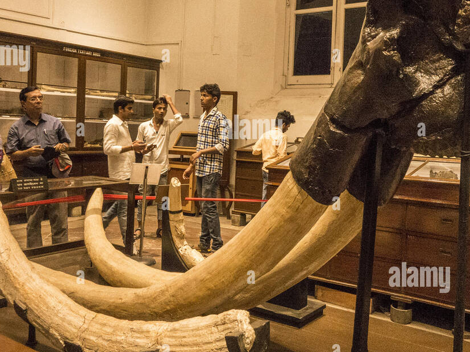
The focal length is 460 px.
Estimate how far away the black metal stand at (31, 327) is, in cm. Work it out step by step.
Endpoints: (18, 305), (33, 348)
Actual size ≈ 17.5 cm
Size in pixels = √((33 - 18)² + (348 - 305)²) = 46 px
Depth = focal length × actual size / size in pixels = 460 × 17.5 / 46 = 175.0 cm
